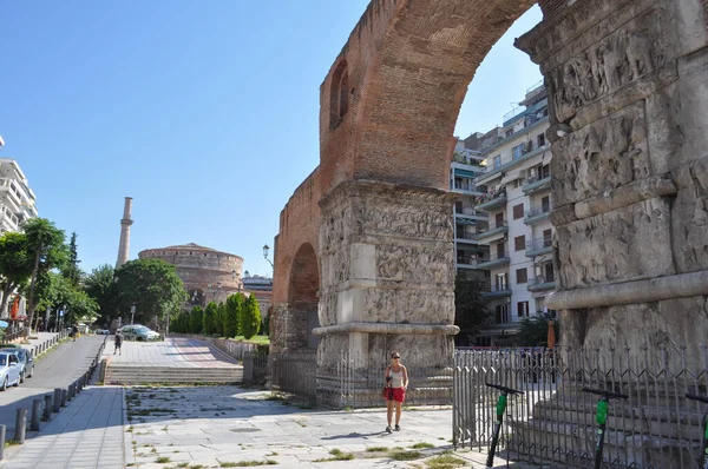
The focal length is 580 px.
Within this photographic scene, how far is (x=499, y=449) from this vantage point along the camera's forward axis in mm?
5828

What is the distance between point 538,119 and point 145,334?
28.9 metres

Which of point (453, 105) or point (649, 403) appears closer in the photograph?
point (649, 403)

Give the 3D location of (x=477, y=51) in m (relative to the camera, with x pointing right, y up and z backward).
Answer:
(2.33, 3.46, -11.02)

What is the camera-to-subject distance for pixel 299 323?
17.1 m

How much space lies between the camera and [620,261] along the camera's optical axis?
15.6 feet

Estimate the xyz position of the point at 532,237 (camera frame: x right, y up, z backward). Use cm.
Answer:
(951, -16, -3108)

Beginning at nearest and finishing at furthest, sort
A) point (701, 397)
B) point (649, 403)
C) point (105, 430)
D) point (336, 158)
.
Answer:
point (701, 397), point (649, 403), point (105, 430), point (336, 158)

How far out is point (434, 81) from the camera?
11422 millimetres

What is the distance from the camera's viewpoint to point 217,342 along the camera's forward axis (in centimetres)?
3309

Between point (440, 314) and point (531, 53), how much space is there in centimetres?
666

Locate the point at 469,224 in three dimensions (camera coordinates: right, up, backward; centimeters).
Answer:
(766, 67, -3891)

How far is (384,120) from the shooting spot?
11.7 meters

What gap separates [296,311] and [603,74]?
1306 cm

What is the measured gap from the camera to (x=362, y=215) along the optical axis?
11531mm

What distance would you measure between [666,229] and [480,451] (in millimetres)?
2917

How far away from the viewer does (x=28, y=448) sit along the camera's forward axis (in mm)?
6270

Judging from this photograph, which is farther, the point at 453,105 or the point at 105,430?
the point at 453,105

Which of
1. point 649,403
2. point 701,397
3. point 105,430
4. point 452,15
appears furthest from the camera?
point 452,15

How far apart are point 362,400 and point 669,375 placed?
273 inches

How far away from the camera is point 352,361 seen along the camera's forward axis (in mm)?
10758

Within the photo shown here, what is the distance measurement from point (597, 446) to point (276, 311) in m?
14.2

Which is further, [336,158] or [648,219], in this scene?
[336,158]
